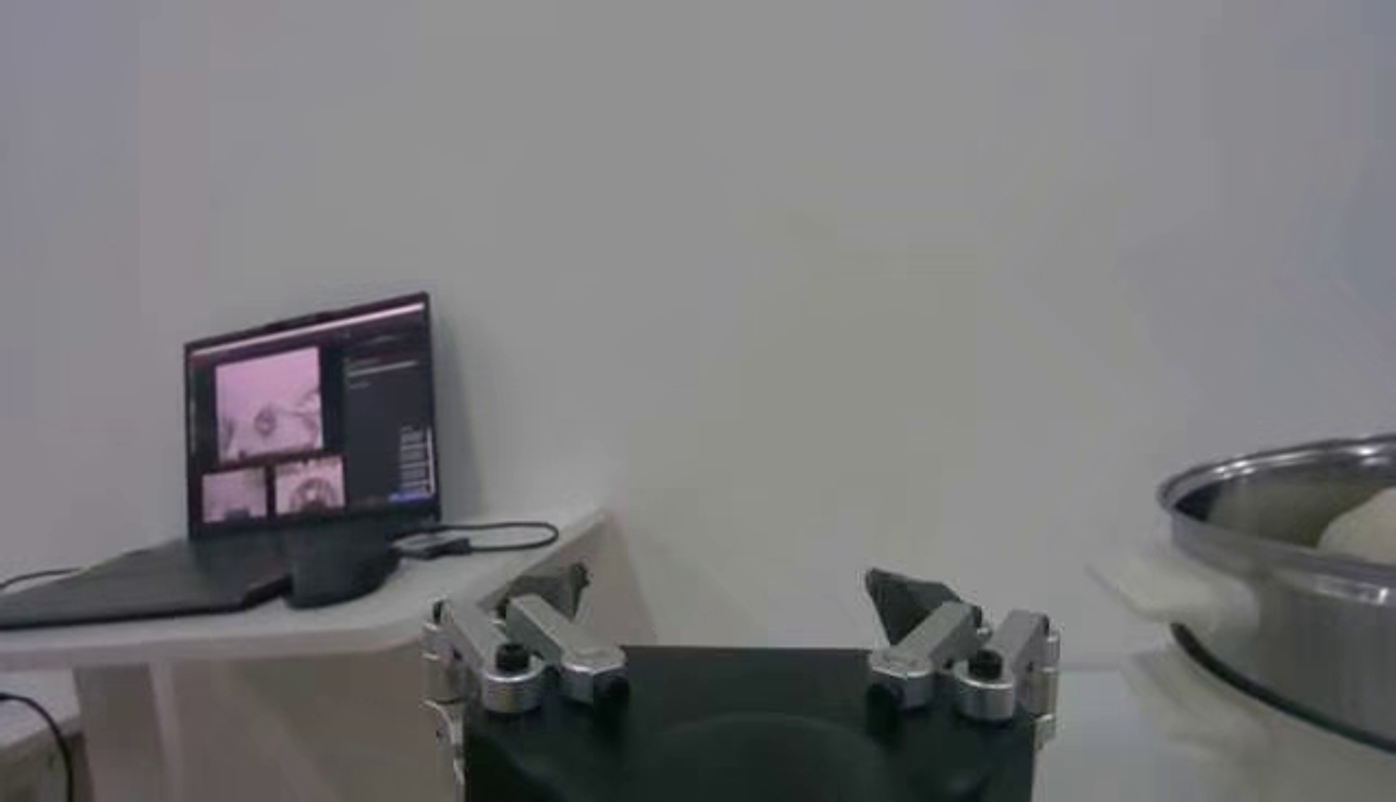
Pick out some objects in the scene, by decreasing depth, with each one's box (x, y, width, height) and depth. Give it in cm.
black laptop: [0, 294, 441, 336]; 82.0 cm
black computer mouse: [286, 540, 113, 68]; 52.1 cm
silver metal pot: [1158, 436, 238, 316]; 28.2 cm

